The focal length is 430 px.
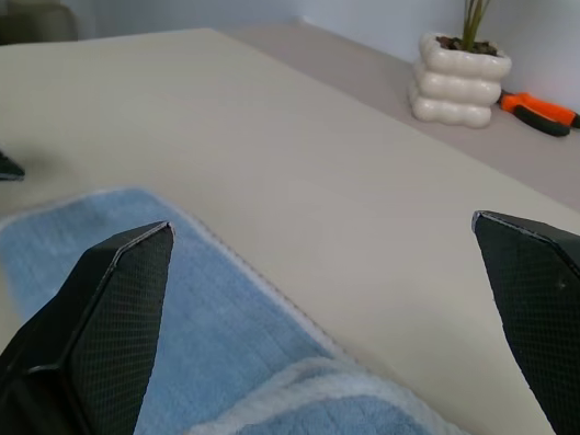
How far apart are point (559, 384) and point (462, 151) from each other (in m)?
0.41

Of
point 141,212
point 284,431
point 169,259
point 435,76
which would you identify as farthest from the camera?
point 435,76

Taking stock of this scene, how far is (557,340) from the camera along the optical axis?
0.07 meters

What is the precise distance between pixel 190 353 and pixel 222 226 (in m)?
0.10

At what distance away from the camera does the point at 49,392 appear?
56mm

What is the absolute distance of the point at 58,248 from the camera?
24.3 centimetres

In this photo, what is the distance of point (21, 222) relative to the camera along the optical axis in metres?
0.25

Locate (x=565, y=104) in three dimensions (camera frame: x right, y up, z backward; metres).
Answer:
(0.344, 0.141, -0.539)

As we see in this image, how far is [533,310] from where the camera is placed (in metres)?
0.08

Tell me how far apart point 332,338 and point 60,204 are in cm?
18.7

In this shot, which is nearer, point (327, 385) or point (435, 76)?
point (327, 385)

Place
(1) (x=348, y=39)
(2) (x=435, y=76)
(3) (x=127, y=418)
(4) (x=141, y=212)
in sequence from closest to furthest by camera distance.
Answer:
(3) (x=127, y=418) < (4) (x=141, y=212) < (2) (x=435, y=76) < (1) (x=348, y=39)

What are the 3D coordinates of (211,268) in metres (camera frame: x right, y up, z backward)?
(-0.045, -0.030, -0.250)

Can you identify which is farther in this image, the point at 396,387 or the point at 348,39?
the point at 348,39

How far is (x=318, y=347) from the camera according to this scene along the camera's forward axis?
0.22 metres

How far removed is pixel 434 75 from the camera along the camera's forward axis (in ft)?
1.56

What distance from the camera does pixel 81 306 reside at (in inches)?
2.46

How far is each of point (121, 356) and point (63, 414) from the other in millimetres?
13

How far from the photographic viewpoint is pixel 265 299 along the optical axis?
0.24 meters

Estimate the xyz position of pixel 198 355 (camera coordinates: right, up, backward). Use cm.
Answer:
(-4.2, -6.5, -20.4)

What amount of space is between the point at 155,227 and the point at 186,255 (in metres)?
0.17

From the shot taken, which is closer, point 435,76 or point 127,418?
point 127,418

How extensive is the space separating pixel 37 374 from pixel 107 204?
0.24 metres
